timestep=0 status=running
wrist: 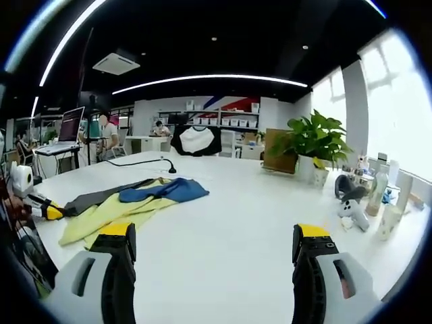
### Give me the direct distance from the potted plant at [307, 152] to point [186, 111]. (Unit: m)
5.405 meters

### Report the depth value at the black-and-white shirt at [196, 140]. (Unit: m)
1.273 meters

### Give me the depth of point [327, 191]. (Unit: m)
0.475 meters

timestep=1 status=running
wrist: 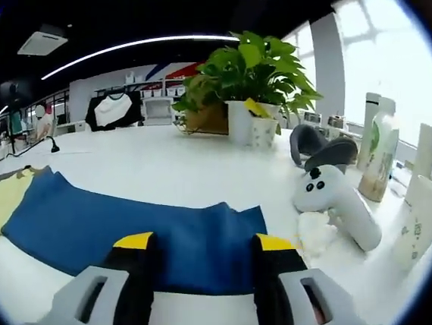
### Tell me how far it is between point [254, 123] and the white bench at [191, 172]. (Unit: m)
0.232 meters

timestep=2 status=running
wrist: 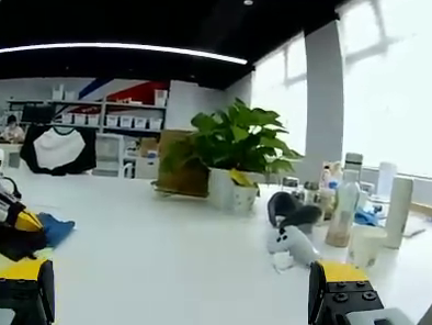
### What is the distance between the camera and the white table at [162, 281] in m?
0.289 meters

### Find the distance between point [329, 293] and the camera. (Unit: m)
0.073 meters

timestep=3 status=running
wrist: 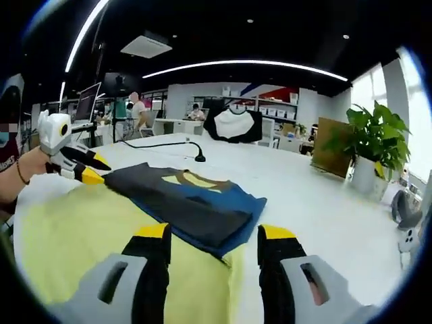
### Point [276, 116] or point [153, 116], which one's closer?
point [153, 116]

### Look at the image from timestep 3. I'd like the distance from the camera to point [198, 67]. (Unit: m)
4.409 meters

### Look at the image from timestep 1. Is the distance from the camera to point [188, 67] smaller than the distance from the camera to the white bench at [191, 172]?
no

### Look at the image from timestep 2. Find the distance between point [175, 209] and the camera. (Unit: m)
0.679 meters

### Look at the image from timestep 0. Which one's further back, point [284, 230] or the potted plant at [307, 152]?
the potted plant at [307, 152]

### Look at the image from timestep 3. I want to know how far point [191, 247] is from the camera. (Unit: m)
0.150 meters

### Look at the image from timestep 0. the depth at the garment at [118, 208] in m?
0.275 meters

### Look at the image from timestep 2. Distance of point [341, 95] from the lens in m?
2.130 meters

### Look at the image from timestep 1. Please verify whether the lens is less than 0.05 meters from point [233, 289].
no

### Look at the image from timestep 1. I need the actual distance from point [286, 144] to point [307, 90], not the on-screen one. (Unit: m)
0.209 meters

